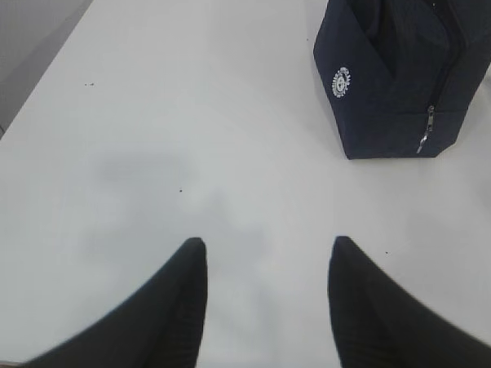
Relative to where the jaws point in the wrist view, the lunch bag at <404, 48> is 0.039 m up.
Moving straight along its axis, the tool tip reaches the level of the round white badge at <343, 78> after 0.324 m.
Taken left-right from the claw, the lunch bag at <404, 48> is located 0.114 m to the right.
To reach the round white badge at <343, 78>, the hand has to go right.
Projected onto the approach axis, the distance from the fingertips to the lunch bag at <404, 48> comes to 0.240 m.
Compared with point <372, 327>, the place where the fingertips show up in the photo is higher.
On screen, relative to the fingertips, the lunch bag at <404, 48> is higher.
